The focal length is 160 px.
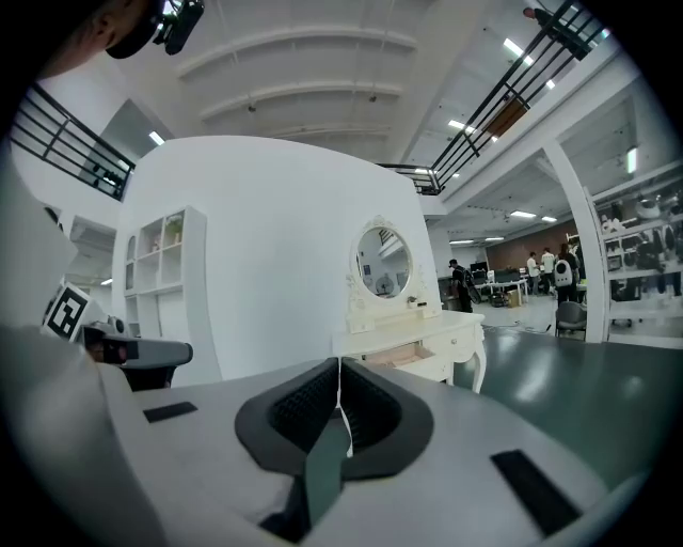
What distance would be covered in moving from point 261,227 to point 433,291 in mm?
1517

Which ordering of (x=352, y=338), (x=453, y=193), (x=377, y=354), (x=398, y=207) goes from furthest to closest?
(x=453, y=193)
(x=398, y=207)
(x=352, y=338)
(x=377, y=354)

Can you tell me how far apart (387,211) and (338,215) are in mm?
431

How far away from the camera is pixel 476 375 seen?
2.614ft

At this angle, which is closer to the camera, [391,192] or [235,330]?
[235,330]

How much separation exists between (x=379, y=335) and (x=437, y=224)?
4619 millimetres

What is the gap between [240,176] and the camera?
1.19 meters

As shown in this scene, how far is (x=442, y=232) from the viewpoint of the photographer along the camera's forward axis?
507.4 cm

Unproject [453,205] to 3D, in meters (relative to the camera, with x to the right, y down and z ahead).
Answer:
(2.388, -1.539, 2.970)

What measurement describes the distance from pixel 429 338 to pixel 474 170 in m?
3.17

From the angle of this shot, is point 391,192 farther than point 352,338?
Yes

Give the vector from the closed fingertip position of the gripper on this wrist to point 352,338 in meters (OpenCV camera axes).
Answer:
(0.060, 0.334, 0.851)

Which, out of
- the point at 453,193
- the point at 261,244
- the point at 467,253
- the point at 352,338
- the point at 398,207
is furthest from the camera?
the point at 467,253

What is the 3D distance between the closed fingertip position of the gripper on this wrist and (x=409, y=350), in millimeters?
901

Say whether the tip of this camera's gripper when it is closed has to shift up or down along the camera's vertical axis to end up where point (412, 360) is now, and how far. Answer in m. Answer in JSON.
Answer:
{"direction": "down", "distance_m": 0.412}

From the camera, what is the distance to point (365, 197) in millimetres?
1317

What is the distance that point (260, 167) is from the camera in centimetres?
122.6

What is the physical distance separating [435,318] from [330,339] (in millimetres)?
796

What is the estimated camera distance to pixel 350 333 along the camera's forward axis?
3.463 ft

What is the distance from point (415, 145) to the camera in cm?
406.0

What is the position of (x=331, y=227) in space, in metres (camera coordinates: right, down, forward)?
(-0.102, -0.389, 1.248)

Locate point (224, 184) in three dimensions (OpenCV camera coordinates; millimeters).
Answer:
(-1107, -847, 1166)

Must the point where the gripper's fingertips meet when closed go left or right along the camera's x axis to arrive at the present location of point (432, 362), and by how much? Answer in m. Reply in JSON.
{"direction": "right", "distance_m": 0.369}

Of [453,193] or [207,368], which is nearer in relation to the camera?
[207,368]

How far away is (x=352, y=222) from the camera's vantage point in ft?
4.18

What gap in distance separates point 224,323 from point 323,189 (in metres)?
1.36

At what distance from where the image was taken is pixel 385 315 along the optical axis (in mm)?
1145
